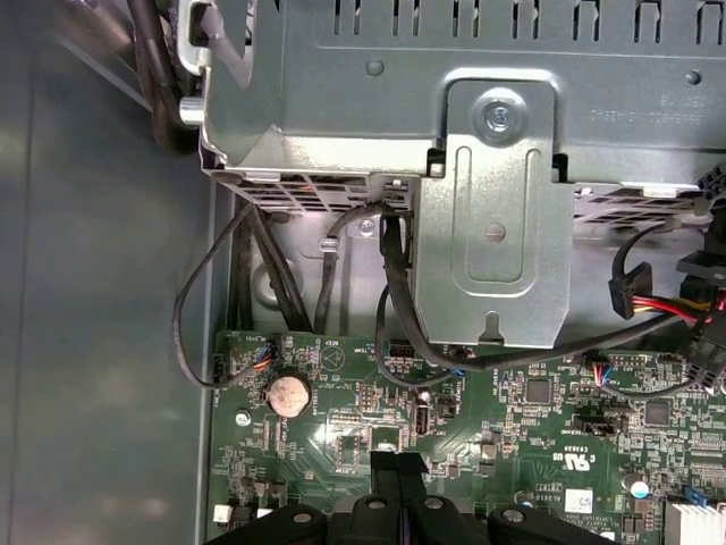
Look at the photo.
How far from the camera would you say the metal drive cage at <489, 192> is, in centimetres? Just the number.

14.1

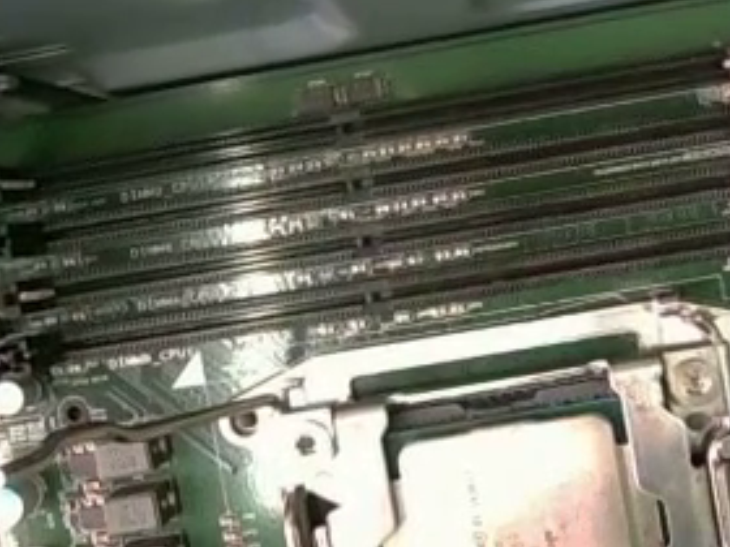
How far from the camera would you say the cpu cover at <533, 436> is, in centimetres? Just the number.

18.0

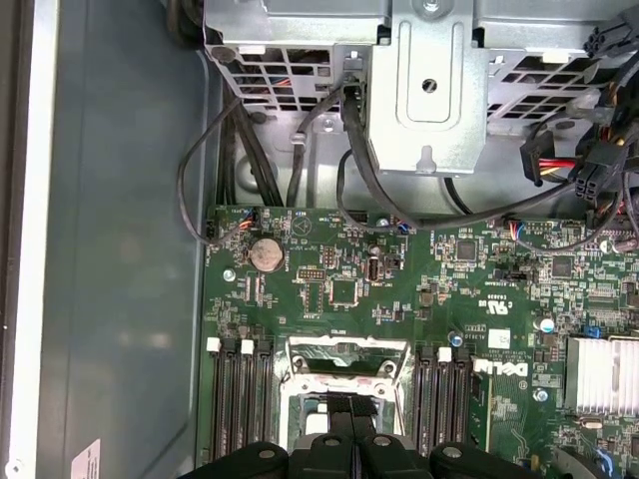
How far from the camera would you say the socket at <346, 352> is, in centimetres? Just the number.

24.5

